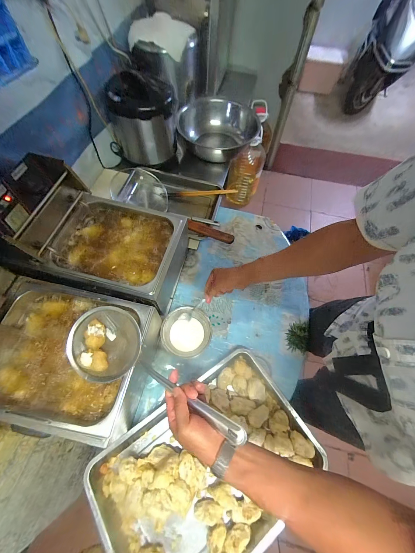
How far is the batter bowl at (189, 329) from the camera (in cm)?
64.5
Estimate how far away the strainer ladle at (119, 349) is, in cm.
40.8
